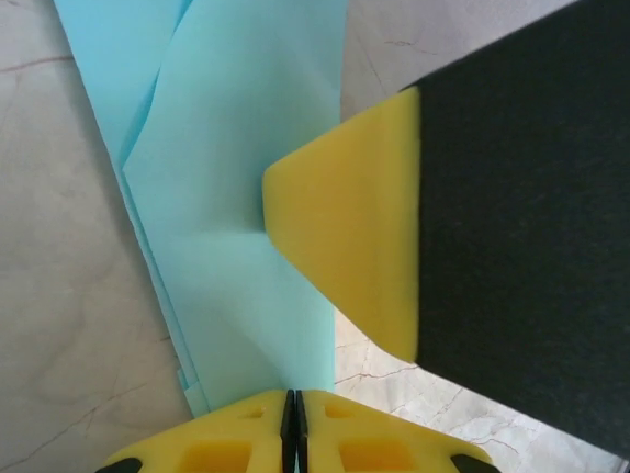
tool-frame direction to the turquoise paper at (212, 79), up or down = up
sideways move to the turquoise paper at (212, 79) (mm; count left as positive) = 15
